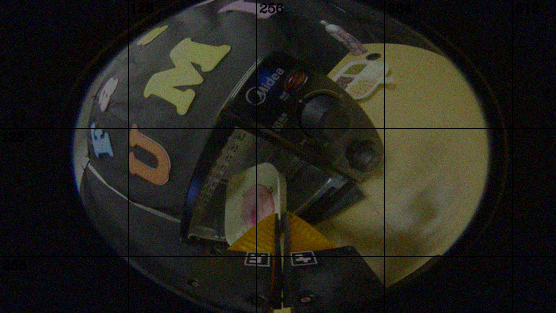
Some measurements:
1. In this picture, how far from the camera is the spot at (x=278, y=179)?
156 millimetres.
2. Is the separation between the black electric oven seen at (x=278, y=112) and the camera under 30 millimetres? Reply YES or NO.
NO.
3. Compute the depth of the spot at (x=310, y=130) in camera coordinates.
91 millimetres.
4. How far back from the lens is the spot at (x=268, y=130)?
93 millimetres.
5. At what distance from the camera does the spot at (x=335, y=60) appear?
402 millimetres.
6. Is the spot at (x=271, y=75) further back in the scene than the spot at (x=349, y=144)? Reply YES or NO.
NO.
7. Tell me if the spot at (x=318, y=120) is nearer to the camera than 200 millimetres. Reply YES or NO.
YES.
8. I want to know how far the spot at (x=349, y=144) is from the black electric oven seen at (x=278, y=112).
74 millimetres.
